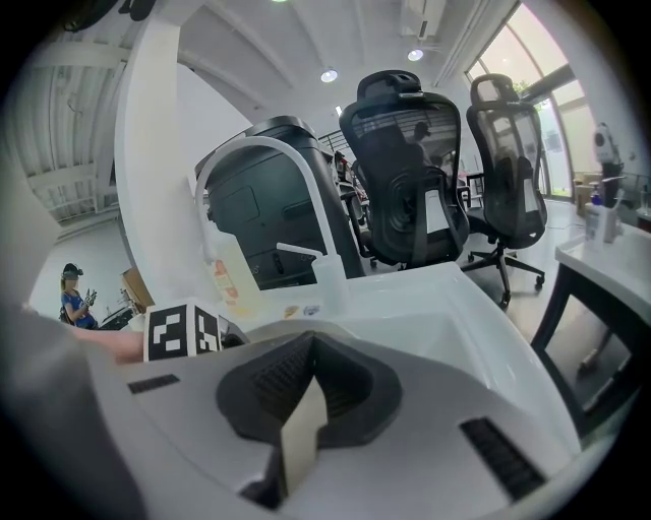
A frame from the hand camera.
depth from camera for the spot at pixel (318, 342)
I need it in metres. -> Roughly 0.094 m
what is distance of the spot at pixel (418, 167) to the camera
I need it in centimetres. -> Roughly 48.0 cm
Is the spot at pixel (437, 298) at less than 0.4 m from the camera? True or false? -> True
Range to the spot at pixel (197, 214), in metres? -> Roughly 0.214 m
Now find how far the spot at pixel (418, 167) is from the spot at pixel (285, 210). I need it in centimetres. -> Roughly 53.6 cm
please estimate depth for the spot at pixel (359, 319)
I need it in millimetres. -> Roughly 267 mm
